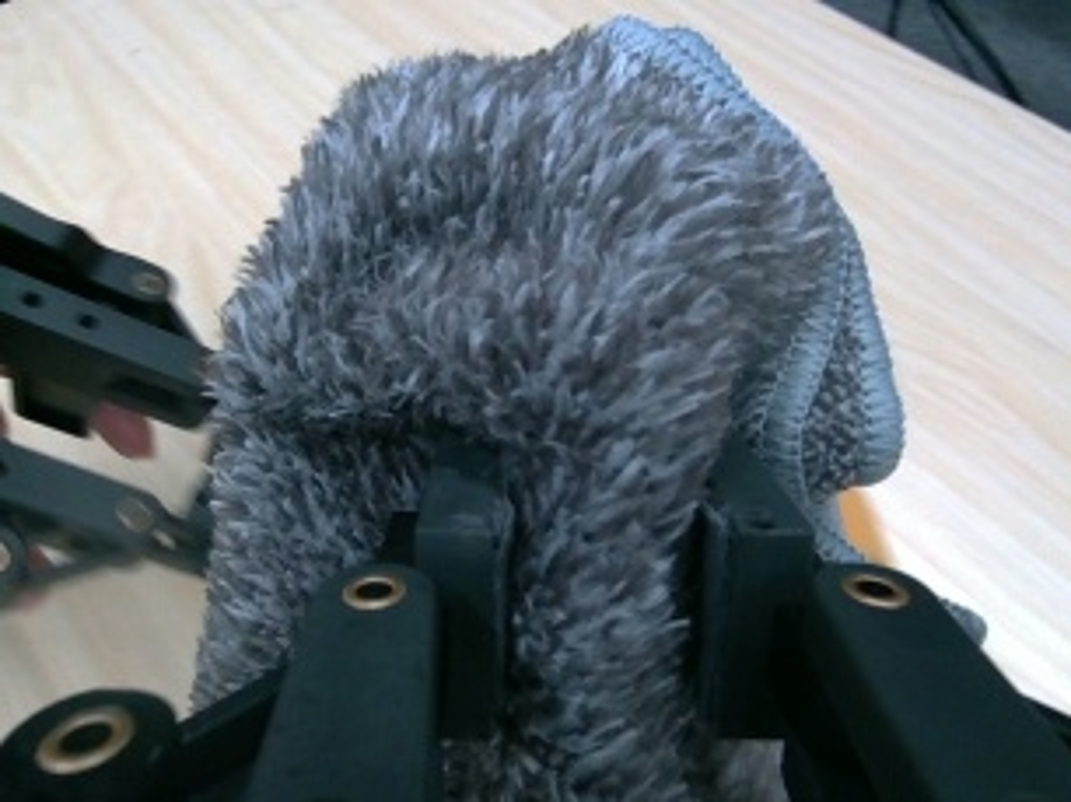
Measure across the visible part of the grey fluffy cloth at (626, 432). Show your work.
True size ≈ 9.3 cm
Edge pixels: (213, 413), (902, 445)
Size in the image = √((902 - 213)² + (445 - 413)²) = 690 px
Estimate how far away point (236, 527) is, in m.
0.094
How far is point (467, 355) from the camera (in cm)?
7.9
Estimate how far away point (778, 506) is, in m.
0.078
